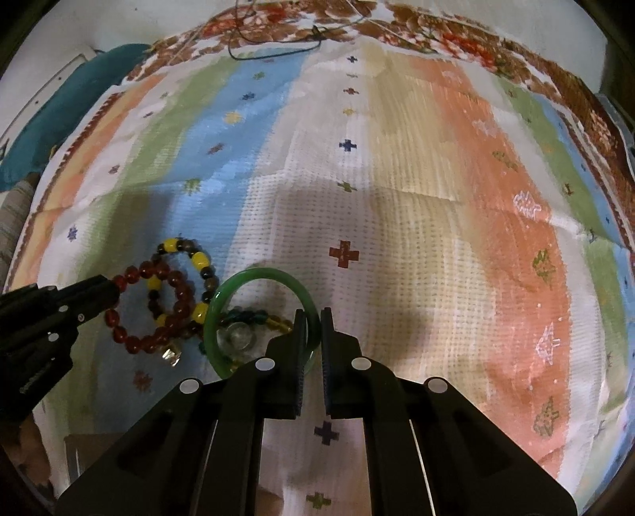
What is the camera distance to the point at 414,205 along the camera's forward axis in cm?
17.4

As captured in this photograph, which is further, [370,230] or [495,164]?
[495,164]

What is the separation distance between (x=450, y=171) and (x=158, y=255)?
0.270 metres

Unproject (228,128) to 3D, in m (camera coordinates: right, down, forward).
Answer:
(-0.100, -0.149, 0.237)

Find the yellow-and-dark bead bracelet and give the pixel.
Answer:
[195,262]

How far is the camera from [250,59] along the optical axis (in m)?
0.332

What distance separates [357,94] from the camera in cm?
24.9

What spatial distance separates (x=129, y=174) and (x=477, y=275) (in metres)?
0.378

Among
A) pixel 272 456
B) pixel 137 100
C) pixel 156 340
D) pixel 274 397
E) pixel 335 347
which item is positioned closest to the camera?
pixel 274 397

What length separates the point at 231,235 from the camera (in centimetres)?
17.7

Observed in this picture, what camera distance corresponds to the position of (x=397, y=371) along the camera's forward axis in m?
0.130

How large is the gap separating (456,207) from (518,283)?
82 millimetres

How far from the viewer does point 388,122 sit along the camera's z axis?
0.724 ft

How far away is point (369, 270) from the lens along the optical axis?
0.157 meters

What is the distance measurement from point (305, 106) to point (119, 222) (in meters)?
0.245

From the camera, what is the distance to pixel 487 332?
0.443ft

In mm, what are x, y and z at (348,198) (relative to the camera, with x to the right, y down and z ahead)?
(24, -46, 180)

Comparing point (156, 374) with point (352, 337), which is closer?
point (352, 337)
